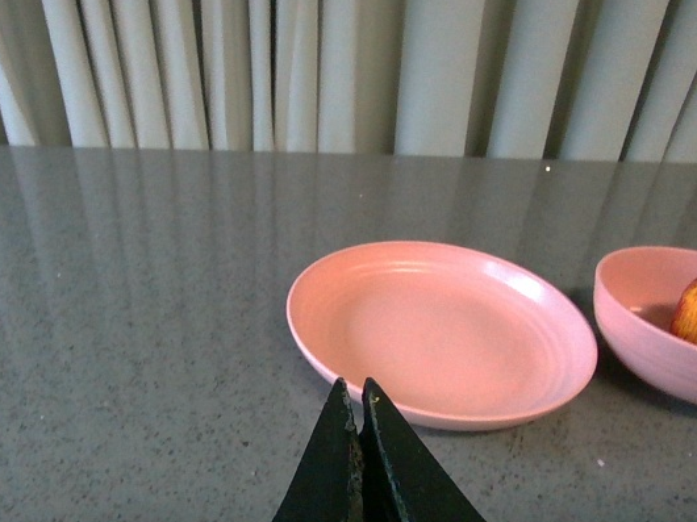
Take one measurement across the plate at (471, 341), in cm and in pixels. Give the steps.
Actual span ≈ 18.4 cm
Opposite edges: (287, 305), (594, 366)
Span in the image = √((594 − 287)² + (366 − 305)²) = 313 px
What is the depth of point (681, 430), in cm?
29.2
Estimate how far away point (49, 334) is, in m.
0.35
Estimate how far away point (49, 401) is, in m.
0.30
